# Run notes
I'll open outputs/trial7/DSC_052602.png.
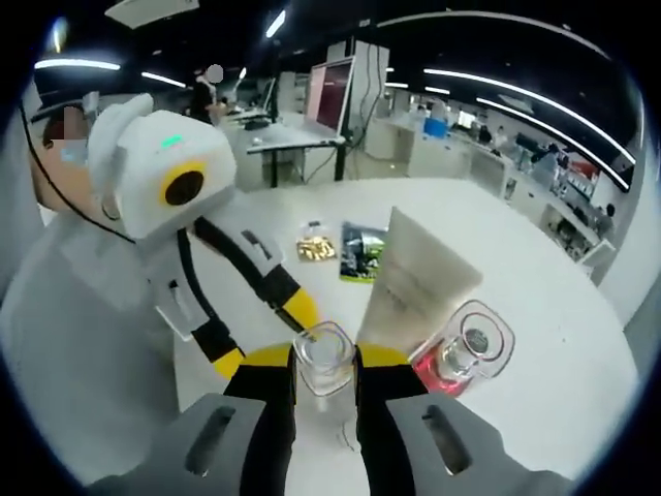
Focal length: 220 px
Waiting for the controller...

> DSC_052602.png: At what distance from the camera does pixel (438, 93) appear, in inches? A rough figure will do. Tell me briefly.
Around 139 inches.
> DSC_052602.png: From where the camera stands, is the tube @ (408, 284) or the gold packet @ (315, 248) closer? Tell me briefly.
The tube, it seems.
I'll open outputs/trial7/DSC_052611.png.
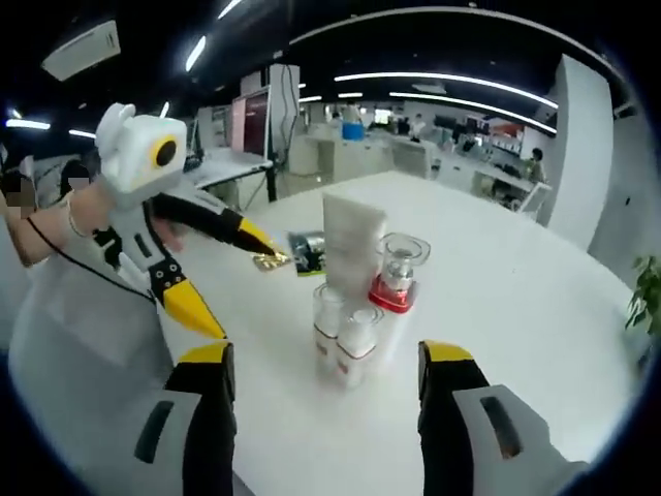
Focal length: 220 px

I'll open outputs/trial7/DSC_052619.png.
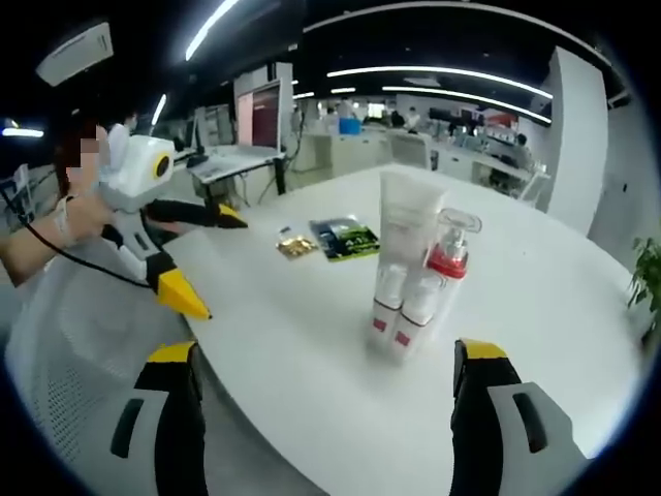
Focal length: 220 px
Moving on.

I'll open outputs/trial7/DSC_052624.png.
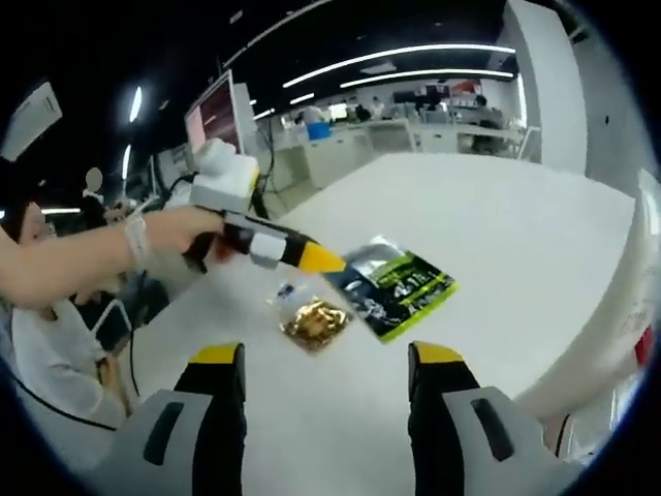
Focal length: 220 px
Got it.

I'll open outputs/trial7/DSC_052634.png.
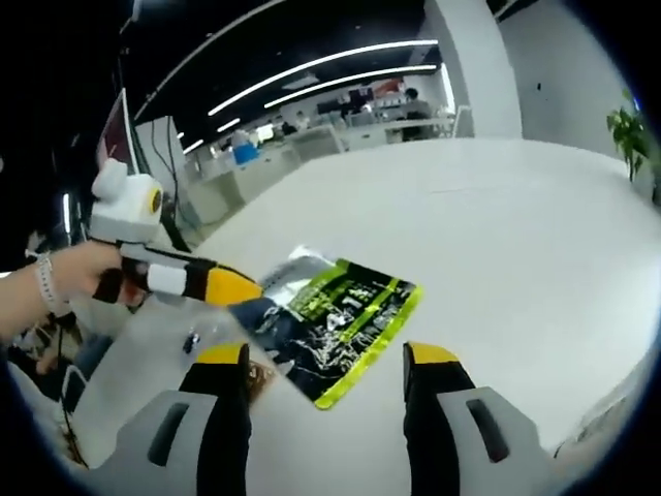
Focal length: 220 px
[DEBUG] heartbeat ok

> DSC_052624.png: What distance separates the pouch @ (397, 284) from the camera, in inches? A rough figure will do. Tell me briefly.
Around 10 inches.
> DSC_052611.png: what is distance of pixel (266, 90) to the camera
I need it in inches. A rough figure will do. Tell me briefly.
It's roughly 20 inches from the lens.
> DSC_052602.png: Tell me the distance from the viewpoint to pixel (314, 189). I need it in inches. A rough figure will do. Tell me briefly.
23 inches.
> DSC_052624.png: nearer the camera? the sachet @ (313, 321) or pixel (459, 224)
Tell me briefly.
The sachet @ (313, 321) is in front.
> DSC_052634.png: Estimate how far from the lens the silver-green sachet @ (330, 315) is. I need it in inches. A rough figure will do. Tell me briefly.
Roughly 7 inches from the viewpoint.
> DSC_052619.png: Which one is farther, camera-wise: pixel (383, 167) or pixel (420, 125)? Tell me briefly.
Looks like pixel (420, 125).
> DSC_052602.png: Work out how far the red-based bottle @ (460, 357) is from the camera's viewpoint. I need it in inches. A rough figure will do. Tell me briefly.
Somewhere near 3 inches.
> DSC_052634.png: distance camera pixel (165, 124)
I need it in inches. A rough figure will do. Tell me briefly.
Around 111 inches.
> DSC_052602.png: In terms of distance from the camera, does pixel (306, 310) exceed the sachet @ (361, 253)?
No
